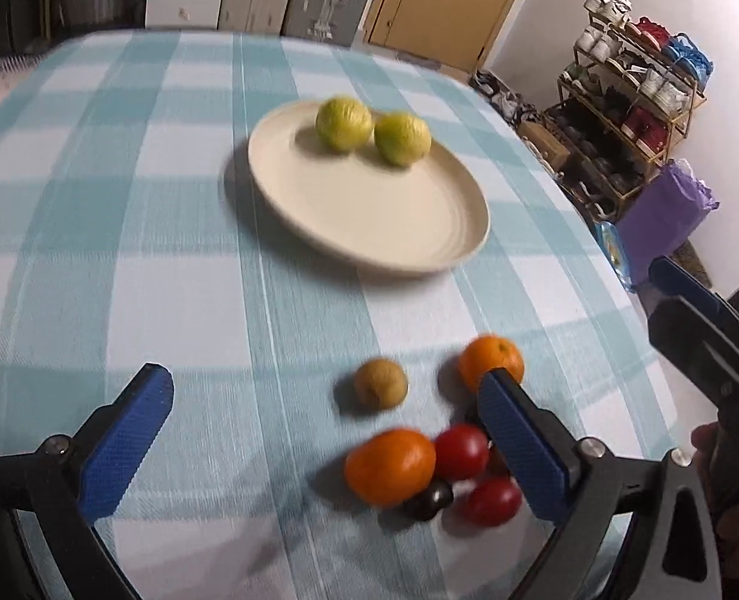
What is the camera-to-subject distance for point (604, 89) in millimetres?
1501

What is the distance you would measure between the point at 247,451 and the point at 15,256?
0.692 ft

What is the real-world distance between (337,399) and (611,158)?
2.050 m

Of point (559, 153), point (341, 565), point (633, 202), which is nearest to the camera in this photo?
point (341, 565)

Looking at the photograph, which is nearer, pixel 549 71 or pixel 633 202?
pixel 633 202

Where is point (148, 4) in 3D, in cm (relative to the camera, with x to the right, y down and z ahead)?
(-113.7, -155.9, 119.1)

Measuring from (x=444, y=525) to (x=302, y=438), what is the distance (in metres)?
0.104

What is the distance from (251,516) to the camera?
0.519 feet

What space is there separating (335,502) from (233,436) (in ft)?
0.217

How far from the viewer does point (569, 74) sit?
5.227 feet

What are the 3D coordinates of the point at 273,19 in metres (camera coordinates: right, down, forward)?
(-0.497, -1.558, 1.546)

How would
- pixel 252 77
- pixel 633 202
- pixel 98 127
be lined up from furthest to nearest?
1. pixel 633 202
2. pixel 252 77
3. pixel 98 127

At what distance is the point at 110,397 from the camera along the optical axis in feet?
0.520

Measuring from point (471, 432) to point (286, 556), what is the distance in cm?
12.3

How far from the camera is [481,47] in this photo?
8.448ft

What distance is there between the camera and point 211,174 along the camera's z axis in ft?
0.894

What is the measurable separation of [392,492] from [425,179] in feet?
0.985

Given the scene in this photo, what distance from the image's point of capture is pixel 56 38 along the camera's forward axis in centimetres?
110.9

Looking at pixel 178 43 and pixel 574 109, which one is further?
pixel 574 109

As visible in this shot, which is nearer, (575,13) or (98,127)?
(98,127)

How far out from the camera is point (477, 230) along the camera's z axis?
31.7 centimetres

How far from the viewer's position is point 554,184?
1.693ft

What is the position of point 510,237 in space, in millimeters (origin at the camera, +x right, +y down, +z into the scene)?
(154, -64, 373)
